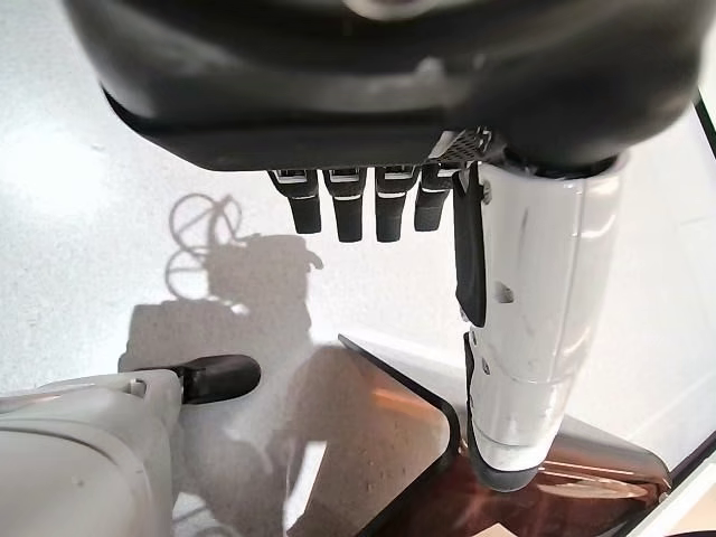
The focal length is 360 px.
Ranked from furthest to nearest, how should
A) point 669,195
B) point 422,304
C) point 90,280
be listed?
point 669,195 > point 422,304 > point 90,280

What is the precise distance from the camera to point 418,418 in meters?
0.671

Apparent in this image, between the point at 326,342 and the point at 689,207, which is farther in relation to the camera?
the point at 689,207

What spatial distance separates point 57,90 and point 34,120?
0.190 ft

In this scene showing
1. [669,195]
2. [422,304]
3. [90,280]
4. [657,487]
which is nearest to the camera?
[657,487]

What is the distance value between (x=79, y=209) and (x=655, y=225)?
4.458ft

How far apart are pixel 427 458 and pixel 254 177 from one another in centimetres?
59.6

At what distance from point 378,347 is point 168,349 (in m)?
0.342

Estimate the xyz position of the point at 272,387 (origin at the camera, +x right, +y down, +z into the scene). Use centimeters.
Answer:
(-15.5, 20.1, 58.3)

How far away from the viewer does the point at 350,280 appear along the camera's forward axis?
670 millimetres

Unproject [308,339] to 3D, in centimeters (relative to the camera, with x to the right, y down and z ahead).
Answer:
(-10.4, 13.1, 61.8)

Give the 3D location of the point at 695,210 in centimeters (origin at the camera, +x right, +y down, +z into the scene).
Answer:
(103.7, -16.5, 115.1)

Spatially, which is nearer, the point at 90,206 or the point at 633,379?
the point at 90,206

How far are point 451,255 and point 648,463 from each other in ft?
1.508

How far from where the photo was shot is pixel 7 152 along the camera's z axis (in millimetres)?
500

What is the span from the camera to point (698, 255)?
1122 millimetres

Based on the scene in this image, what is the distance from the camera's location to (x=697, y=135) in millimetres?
1213

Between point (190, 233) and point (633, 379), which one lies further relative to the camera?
point (633, 379)

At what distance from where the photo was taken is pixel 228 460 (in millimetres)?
543

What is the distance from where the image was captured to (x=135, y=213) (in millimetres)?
550

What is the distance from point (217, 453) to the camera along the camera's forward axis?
21.23 inches

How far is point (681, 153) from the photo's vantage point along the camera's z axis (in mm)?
1165

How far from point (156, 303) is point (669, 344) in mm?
1248
